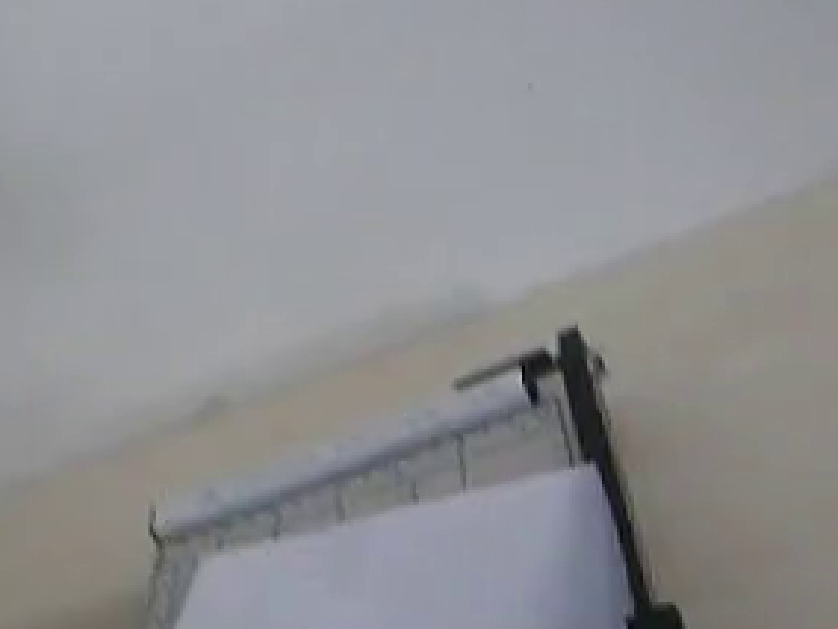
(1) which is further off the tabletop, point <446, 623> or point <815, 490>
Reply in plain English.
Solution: Point <446, 623> is higher.
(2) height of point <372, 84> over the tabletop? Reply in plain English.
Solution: Its height is 12.8 centimetres.
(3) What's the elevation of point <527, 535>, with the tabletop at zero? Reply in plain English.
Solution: Its height is 3.9 centimetres.
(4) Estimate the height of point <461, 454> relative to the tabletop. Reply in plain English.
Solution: It's 3.8 centimetres up.
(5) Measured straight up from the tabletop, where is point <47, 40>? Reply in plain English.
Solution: Its height is 20.8 centimetres.
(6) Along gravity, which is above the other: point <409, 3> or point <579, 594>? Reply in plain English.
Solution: It's point <409, 3>.
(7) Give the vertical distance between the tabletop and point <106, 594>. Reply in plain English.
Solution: It's 0.0 centimetres up.
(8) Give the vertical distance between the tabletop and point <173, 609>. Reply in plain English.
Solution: Its height is 3.8 centimetres.
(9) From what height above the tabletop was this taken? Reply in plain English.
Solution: It's 33.0 centimetres up.
